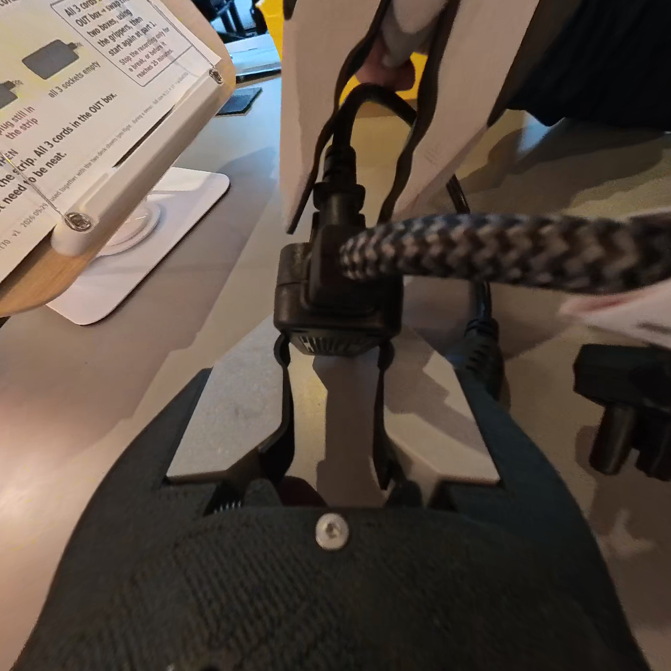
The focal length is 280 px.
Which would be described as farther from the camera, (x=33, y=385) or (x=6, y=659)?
(x=33, y=385)

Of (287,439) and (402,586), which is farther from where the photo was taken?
(287,439)

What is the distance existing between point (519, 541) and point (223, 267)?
273mm

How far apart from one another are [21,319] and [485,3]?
43.6 cm

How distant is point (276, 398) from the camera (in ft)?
0.268

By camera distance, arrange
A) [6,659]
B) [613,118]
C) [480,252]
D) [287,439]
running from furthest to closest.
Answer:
[613,118] > [6,659] > [287,439] > [480,252]

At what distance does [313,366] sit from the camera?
7.61 inches

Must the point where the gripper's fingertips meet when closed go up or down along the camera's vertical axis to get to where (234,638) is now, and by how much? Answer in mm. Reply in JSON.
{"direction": "down", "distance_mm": 56}

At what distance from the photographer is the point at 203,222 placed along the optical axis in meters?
0.308

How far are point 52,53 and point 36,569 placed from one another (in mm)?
328

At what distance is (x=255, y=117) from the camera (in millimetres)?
409

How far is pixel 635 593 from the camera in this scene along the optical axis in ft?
0.367

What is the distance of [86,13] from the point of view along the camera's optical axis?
0.205 m

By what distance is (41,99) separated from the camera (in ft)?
0.590

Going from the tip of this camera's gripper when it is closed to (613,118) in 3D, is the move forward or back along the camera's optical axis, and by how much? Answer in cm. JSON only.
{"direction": "forward", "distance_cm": 7.3}

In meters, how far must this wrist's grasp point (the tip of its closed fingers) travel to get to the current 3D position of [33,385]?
0.281

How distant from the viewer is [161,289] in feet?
0.880

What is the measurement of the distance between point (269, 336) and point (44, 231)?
0.171 meters

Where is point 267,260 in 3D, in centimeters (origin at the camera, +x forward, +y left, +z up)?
(25.6, 6.1, 6.8)

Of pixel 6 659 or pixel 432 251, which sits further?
pixel 6 659

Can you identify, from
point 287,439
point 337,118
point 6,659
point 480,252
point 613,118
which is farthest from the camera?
point 613,118

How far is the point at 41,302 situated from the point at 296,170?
18.0 cm

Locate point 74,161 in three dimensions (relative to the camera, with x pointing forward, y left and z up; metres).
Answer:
(0.184, 0.170, 0.113)

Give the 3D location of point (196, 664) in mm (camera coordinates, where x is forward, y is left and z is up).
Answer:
(37, 18, -43)

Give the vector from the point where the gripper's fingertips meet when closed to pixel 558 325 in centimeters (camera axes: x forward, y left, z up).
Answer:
(1.8, -13.6, -0.8)

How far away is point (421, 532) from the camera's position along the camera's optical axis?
1.96 inches

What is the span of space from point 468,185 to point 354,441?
0.235 m
